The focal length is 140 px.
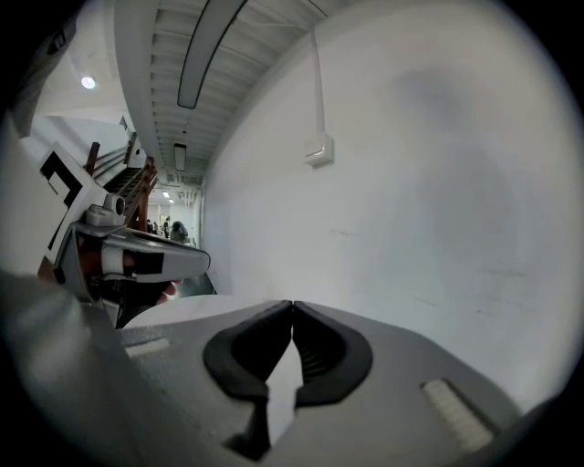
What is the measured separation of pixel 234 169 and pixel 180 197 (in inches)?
174.39

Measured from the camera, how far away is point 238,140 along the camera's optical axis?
1.07m

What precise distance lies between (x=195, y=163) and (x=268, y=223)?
3378 mm

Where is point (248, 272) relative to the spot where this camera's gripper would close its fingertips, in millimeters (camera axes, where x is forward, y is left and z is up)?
(725, 275, -190)

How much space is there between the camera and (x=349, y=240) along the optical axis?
1.170 feet

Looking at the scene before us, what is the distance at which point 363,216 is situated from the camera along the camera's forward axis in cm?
32.7

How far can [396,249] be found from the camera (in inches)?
10.51

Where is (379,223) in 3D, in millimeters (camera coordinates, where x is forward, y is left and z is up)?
(298, -205, 26)

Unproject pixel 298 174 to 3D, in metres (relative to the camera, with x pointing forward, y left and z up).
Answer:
(0.498, -0.021, 0.225)

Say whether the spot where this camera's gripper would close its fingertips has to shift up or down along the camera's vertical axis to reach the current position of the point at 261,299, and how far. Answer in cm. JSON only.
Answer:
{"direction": "down", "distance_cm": 31.4}

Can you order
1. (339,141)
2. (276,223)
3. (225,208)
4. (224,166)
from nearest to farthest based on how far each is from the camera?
(339,141)
(276,223)
(225,208)
(224,166)

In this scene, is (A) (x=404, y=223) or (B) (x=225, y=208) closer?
(A) (x=404, y=223)

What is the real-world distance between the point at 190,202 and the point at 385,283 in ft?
18.36

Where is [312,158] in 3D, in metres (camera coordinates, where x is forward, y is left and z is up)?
(0.393, -0.060, 0.235)

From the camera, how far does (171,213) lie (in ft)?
12.70

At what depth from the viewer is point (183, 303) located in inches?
17.57

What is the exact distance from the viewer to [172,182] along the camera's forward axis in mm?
3096

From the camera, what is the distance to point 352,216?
349 millimetres

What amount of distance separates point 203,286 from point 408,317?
2445 millimetres

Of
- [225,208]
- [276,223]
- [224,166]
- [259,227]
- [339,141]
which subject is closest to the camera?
[339,141]

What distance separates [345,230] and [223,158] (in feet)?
5.82

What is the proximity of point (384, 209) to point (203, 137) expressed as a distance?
2.82 meters

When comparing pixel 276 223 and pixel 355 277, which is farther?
pixel 276 223

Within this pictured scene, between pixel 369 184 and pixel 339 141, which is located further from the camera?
pixel 339 141

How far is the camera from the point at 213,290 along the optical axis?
1.83 meters

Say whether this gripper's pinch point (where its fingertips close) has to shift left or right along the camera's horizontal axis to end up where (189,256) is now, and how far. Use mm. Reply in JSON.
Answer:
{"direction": "left", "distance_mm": 88}

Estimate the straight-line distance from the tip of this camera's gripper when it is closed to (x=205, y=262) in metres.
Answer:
0.09
